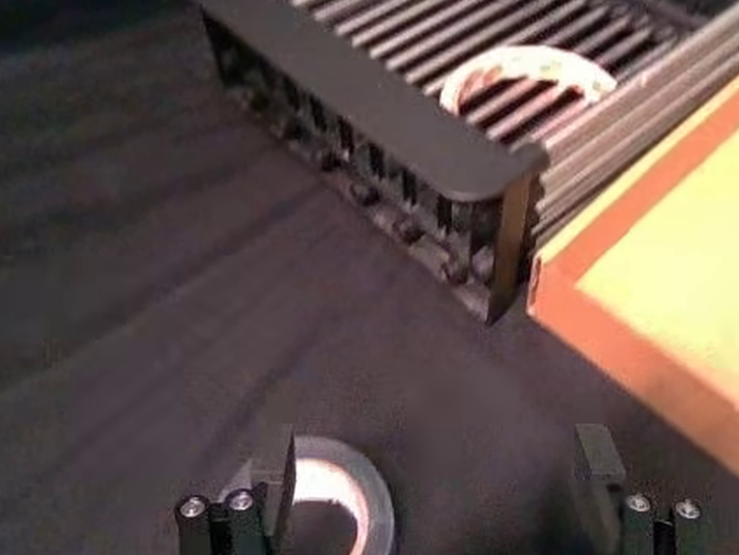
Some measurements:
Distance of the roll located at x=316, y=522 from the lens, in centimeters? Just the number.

24.6

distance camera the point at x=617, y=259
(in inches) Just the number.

11.7

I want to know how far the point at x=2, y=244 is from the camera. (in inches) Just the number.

13.6

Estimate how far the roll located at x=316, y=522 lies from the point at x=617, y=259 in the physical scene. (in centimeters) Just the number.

16.6

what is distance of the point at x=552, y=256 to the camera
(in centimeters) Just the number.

26.1

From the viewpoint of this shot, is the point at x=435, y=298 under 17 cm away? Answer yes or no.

no

